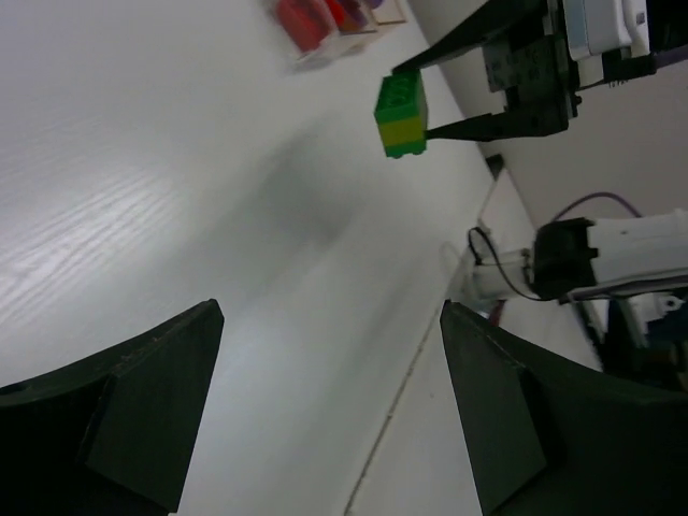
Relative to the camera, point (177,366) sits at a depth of 113 mm.
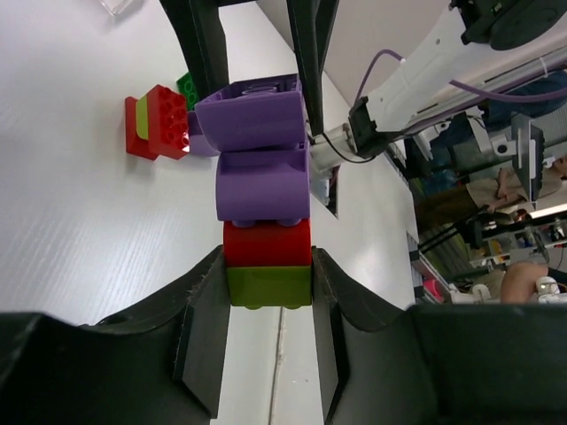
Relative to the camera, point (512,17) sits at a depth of 331 mm.
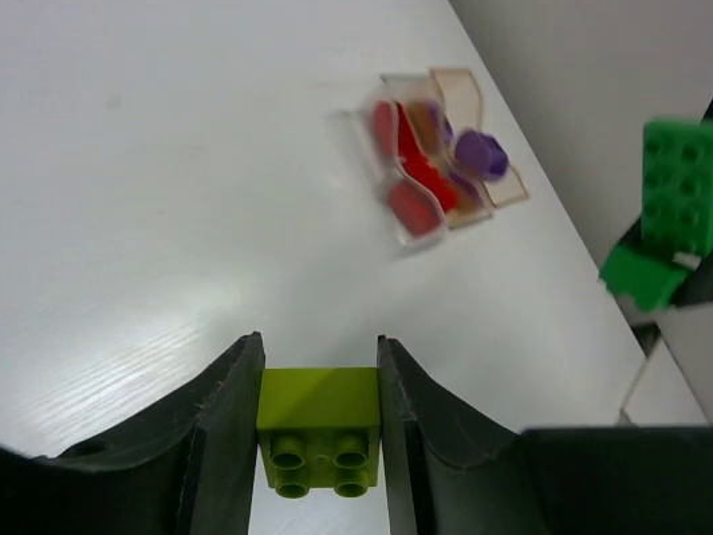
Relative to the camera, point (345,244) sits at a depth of 482 mm.
